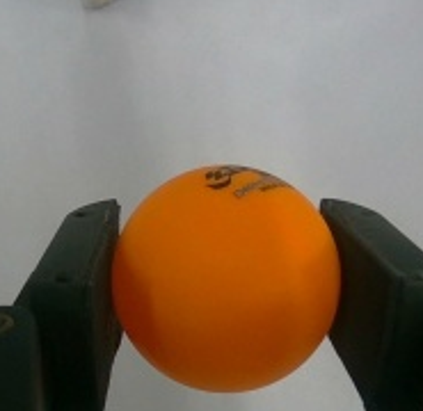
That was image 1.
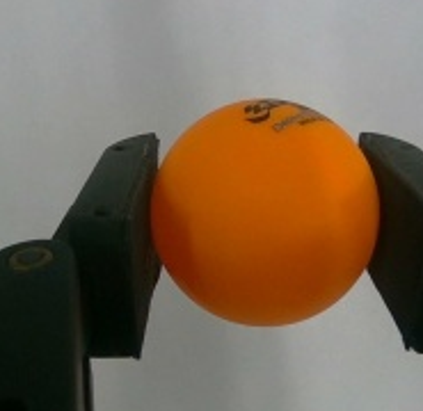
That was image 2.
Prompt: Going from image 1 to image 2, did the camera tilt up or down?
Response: down

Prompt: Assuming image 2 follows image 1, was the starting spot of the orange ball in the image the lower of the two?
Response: yes

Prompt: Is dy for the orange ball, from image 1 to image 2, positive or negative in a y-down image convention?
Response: negative

